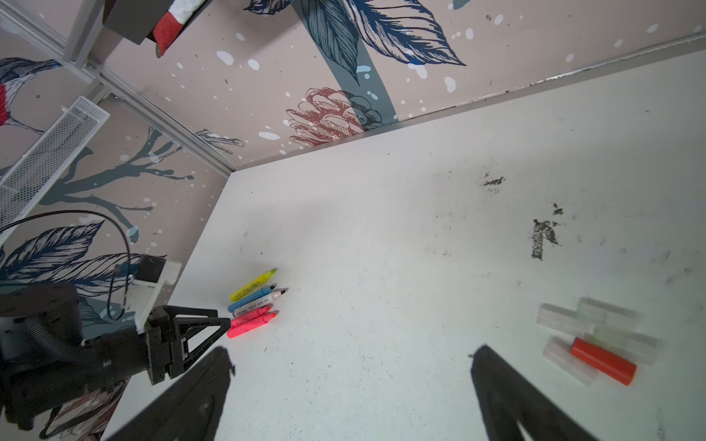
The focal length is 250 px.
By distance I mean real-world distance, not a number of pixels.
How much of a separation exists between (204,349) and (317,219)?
0.27m

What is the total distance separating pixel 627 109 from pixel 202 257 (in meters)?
0.86

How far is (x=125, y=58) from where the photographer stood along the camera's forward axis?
1.900ft

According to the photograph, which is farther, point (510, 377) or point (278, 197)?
point (278, 197)

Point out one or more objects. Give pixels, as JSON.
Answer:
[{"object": "clear caps", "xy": [557, 317]}]

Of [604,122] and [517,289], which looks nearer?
[517,289]

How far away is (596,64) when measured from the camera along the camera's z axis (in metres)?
0.35

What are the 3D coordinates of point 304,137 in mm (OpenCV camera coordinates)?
(-127, -197, 657)

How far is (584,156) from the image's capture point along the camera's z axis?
297mm

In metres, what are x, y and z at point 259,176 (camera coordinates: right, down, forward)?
(-0.267, -0.107, 0.714)

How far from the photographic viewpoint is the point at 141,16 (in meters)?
0.30

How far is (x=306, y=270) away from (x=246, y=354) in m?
0.17

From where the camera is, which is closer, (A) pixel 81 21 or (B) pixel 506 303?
(B) pixel 506 303

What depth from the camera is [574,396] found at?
0.716ft

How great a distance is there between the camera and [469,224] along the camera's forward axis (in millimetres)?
333

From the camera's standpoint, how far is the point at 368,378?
31.5 cm

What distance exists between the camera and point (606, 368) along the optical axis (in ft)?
0.68

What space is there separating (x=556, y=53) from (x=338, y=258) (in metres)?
0.44
